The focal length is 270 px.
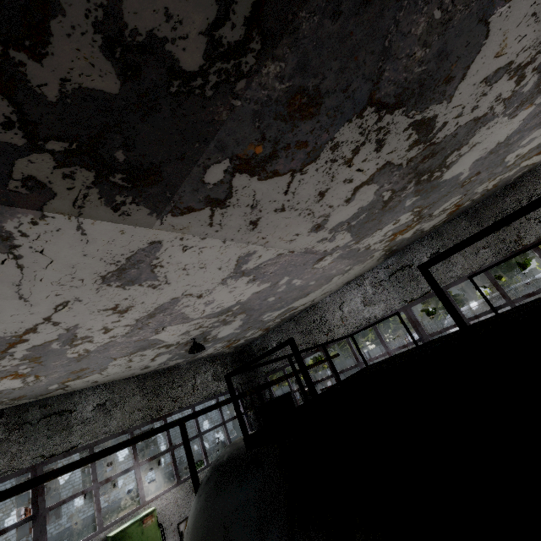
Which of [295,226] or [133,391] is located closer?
[295,226]

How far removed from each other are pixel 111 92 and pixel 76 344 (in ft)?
19.6

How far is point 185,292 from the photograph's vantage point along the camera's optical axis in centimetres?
605

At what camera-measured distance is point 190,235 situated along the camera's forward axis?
4277 mm

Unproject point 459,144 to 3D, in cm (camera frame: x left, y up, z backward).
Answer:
(-351, 235, -503)

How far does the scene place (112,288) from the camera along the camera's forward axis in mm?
4738

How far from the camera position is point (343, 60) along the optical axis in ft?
8.96

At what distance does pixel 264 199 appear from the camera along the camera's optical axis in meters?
4.21

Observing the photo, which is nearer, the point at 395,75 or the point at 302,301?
the point at 395,75

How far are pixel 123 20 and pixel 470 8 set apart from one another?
3339mm

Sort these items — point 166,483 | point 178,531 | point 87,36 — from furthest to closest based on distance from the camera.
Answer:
point 166,483 → point 178,531 → point 87,36

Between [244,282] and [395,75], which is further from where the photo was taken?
[244,282]

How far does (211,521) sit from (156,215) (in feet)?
14.9

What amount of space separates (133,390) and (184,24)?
11913mm

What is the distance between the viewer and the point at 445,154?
5.15 metres

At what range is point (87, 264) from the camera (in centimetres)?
392

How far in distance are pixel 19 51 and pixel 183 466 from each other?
34.1 m

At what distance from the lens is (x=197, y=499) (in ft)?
15.1

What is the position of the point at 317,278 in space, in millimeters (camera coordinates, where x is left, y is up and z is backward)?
(-1566, -268, -9031)

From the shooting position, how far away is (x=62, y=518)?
23.2m

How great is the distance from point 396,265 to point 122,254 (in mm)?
9250

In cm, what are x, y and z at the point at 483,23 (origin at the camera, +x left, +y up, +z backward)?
(-236, 273, -299)

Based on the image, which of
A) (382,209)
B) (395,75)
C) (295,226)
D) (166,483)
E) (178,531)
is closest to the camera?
(395,75)
